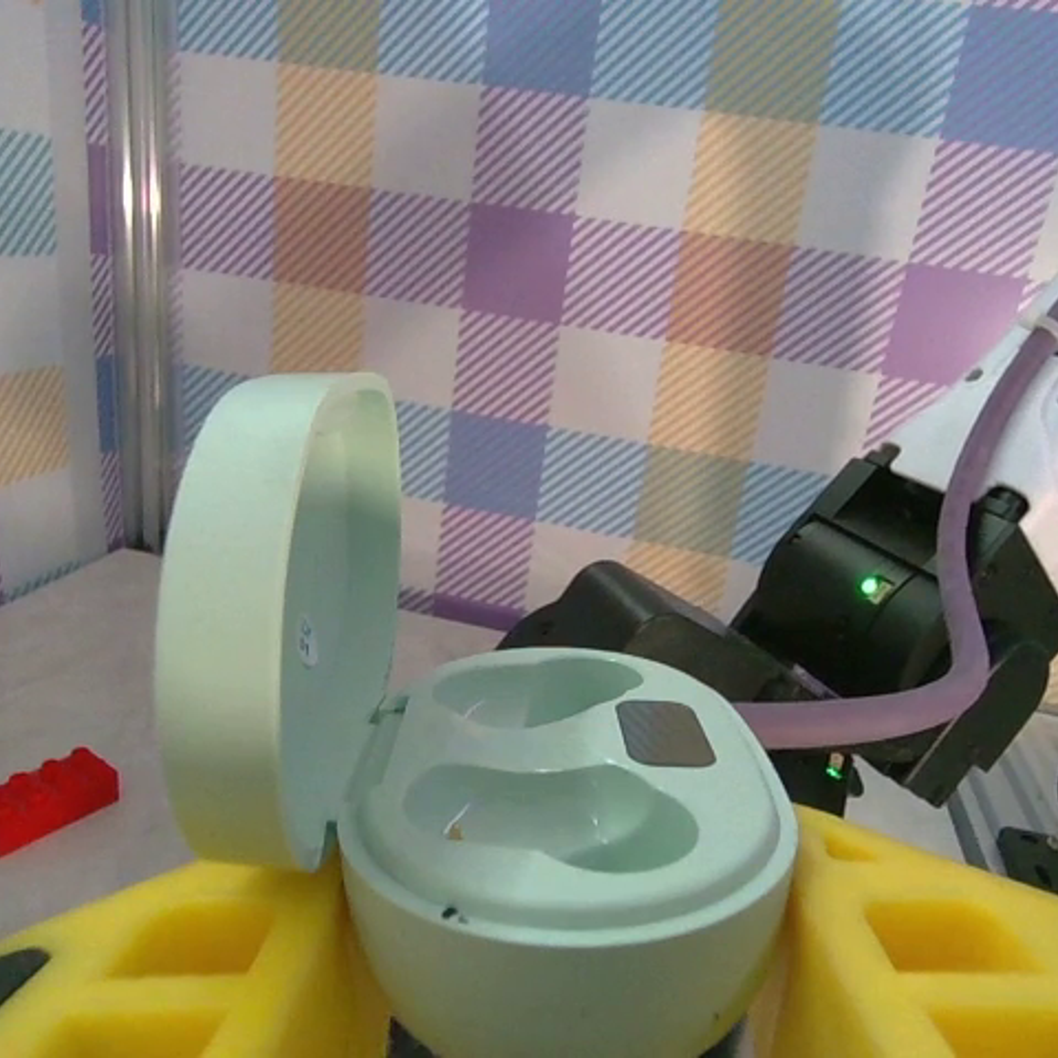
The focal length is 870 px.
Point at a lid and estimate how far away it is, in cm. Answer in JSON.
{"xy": [281, 563], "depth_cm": 5.4}
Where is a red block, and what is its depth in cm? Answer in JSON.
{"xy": [12, 814], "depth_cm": 42.7}
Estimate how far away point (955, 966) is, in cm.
6.6
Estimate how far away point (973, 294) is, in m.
0.664
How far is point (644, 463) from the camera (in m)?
0.752
